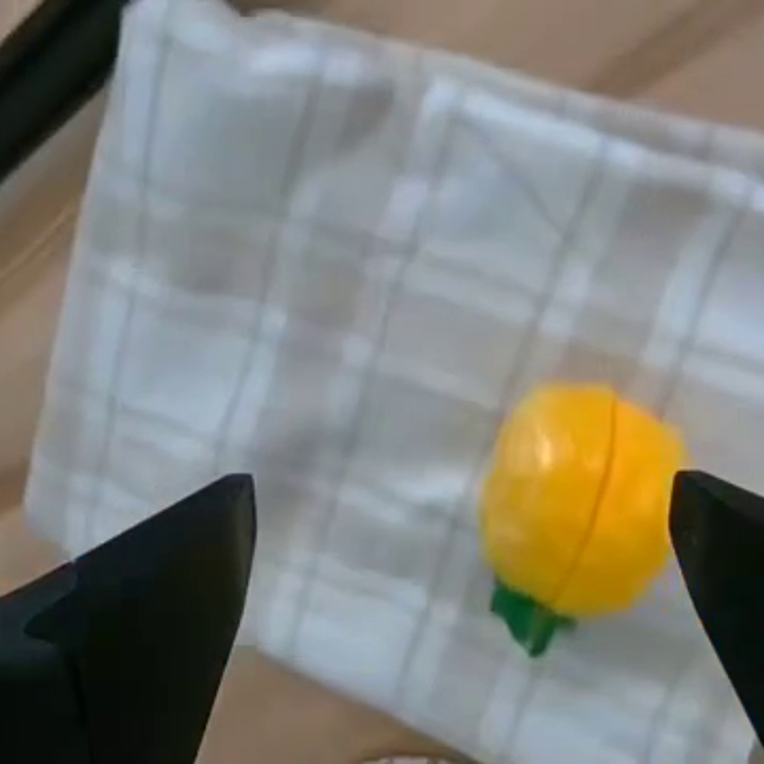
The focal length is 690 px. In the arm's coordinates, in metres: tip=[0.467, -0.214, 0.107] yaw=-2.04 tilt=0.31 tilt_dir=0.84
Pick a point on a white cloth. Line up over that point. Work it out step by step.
White cloth: pixel (349, 276)
Spot straight below the gripper: (523, 397)
Gap right in the image ≈ -0.054 m
Gap up in the image ≈ 0.023 m
Image right, in the arm's axes = (cos(yaw), sin(yaw)) = (cos(-2.04), sin(-2.04)) = (-0.452, -0.892)
Image up, in the arm's axes = (-sin(yaw), cos(yaw)) = (0.892, -0.452)
Move = gap right × image right + gap up × image up = -0.054 × (-0.452, -0.892) + 0.023 × (0.892, -0.452) = (0.045, 0.038) m
New position = tip + move = (0.467, -0.214) + (0.045, 0.038) = (0.512, -0.176) m
Distance to move = √(0.045² + 0.038²) = 0.059 m
Already lined up (within 0.02 m)? 0.059 ≥ 0.02, so no
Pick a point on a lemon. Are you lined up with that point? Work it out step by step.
Lemon: pixel (582, 504)
Spot straight below the gripper: (523, 397)
Gap right in the image ≈ 0.015 m
Gap up in the image ≈ -0.017 m
Image right, in the arm's axes = (cos(yaw), sin(yaw)) = (cos(-2.04), sin(-2.04)) = (-0.452, -0.892)
Image up, in the arm's axes = (-sin(yaw), cos(yaw)) = (0.892, -0.452)
Move = gap right × image right + gap up × image up = 0.015 × (-0.452, -0.892) + (-0.017) × (0.892, -0.452) = (-0.022, -0.006) m
New position = tip + move = (0.467, -0.214) + (-0.022, -0.006) = (0.445, -0.220) m
Distance to move = √((-0.022)² + (-0.006)²) = 0.023 m
Lined up (within 0.02 m)? 0.023 ≥ 0.02, so no
